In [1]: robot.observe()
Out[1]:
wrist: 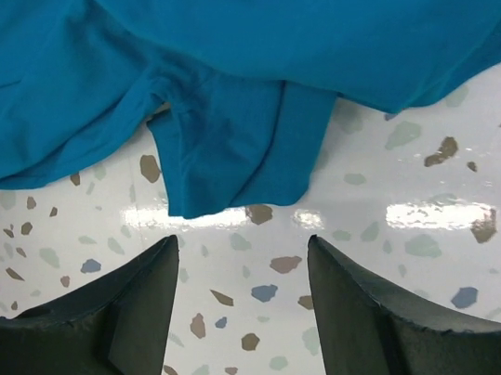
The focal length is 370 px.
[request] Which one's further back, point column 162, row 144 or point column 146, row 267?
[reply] Point column 162, row 144
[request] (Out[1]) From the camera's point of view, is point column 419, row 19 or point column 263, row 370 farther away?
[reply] Point column 263, row 370
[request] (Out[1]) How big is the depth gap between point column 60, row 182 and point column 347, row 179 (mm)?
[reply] About 49 mm
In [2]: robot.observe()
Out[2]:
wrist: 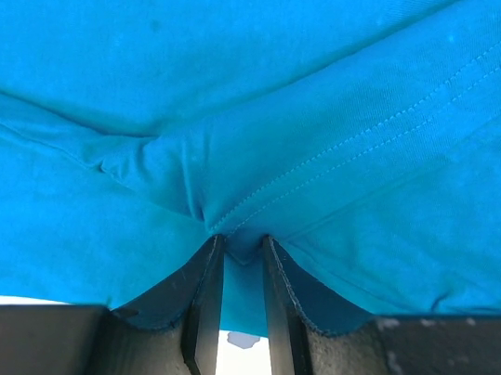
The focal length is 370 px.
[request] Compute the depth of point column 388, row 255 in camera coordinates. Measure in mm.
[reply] About 150 mm
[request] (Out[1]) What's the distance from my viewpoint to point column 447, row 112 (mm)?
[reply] About 194 mm
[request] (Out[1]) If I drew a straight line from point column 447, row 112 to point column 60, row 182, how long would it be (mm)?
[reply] About 254 mm
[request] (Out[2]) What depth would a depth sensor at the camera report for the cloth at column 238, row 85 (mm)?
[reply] About 136 mm
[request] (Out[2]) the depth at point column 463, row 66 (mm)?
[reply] About 123 mm
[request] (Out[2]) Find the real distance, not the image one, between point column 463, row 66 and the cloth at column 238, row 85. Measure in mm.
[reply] About 76 mm
